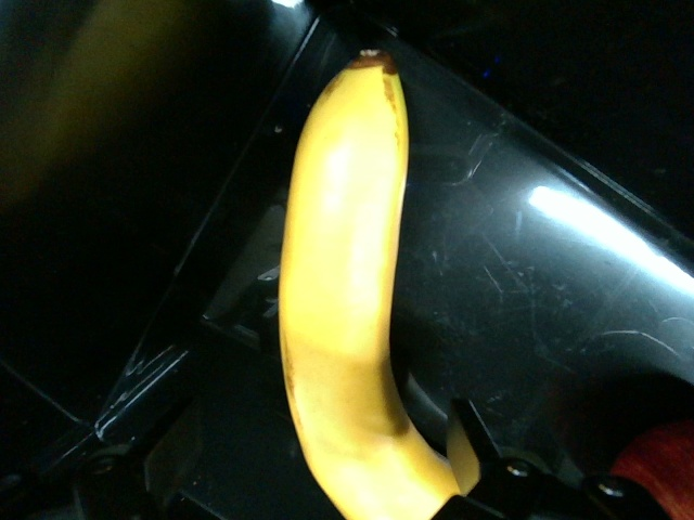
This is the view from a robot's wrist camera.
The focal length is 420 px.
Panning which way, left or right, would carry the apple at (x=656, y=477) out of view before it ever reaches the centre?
left
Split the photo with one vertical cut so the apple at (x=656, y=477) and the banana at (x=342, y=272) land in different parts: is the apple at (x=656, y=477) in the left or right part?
right
